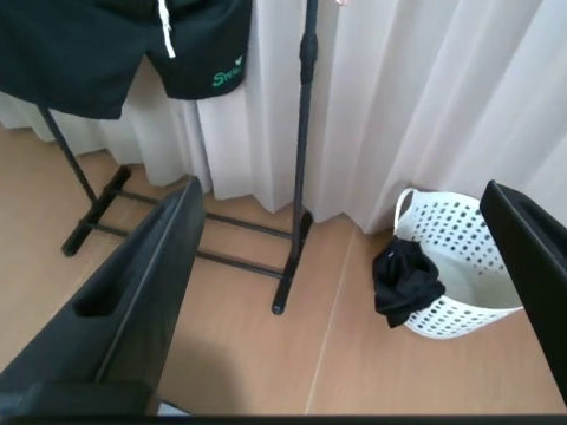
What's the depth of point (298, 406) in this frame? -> 1.072 m
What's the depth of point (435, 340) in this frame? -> 1.192 m
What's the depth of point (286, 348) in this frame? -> 1.166 m
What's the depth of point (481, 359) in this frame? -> 1.161 m
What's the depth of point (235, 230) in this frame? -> 1.416 m
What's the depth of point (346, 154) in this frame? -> 1.174 m
